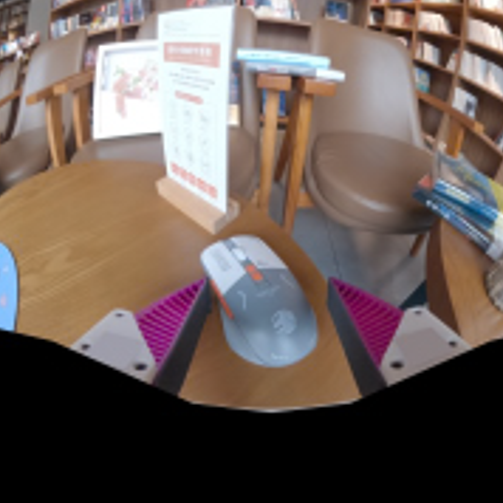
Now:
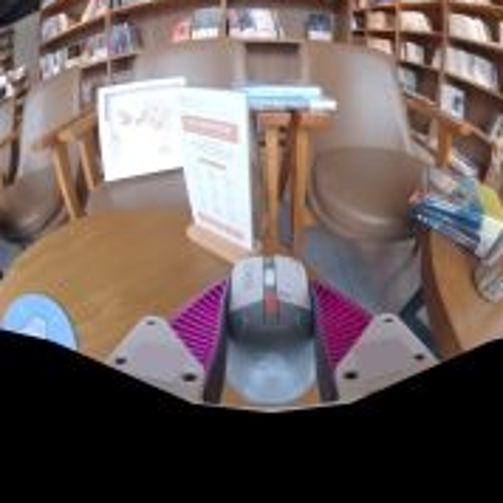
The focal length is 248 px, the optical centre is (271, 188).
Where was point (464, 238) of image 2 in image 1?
[477, 234]
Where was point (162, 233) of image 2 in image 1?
[131, 186]
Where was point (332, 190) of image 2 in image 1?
[331, 169]
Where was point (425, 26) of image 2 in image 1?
[443, 28]
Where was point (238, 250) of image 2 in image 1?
[211, 210]
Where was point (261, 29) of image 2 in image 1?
[276, 9]
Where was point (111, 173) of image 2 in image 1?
[100, 131]
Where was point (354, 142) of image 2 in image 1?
[360, 127]
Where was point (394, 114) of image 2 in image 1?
[405, 104]
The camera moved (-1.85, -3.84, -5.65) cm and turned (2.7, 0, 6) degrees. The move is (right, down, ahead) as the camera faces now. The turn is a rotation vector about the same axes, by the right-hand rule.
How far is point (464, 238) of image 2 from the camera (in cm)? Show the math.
In image 1: (477, 234)
Lens distortion: too large to triangulate
Depth by eye ≈ 32.2 cm
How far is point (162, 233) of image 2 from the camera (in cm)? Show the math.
In image 1: (131, 186)
Lens distortion: too large to triangulate
Depth by eye ≈ 35.3 cm
